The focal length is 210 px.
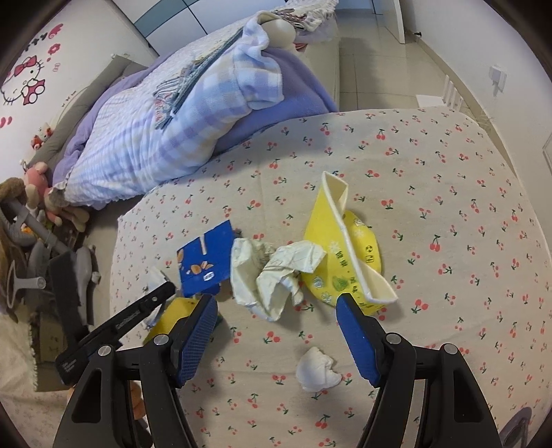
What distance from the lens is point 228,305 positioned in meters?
0.233

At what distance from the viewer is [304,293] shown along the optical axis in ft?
0.691

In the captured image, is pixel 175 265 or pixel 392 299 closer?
pixel 392 299

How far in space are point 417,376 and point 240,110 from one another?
0.291 m

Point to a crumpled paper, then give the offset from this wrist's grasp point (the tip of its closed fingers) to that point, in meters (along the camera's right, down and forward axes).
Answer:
[276,272], offset (-0.002, -0.011, 0.046)

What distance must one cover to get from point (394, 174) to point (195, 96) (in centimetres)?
26.6

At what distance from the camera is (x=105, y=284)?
0.880 meters

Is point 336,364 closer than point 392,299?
No

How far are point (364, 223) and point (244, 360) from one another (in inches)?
7.73

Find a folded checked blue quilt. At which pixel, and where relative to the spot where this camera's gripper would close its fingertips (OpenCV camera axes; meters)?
(166,130), offset (-0.172, -0.208, 0.132)

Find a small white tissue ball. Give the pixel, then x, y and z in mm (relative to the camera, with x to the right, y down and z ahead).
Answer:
(317, 369), at (36, 112, 161)

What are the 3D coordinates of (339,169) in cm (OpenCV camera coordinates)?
(7.7, -9.1, 24.6)

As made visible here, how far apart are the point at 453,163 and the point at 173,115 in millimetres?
389

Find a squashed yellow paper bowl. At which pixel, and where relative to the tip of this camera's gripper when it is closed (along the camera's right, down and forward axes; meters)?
(345, 251), offset (0.049, -0.030, 0.022)

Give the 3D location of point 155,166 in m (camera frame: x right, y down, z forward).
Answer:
(-0.224, -0.139, 0.326)

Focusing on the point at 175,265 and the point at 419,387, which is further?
the point at 175,265

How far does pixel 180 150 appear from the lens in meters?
0.276

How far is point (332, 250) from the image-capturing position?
0.163m

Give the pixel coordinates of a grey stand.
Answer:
(35, 213)

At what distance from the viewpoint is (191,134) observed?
0.815ft

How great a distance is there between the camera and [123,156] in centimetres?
41.5

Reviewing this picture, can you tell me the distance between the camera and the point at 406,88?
26.25 inches
